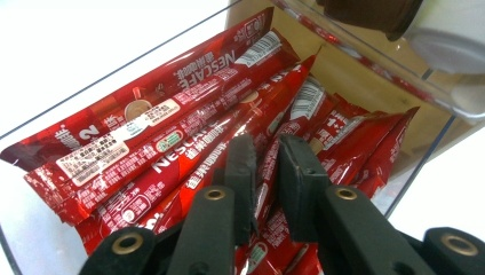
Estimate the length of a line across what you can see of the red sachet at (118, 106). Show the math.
True size ≈ 14.3 cm
Edges: (14, 163), (269, 26)
Apparent size = √((269 - 14)² + (163 - 26)²) = 289 px
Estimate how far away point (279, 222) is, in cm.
9.1
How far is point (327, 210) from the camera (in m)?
0.07
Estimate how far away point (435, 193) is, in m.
0.20
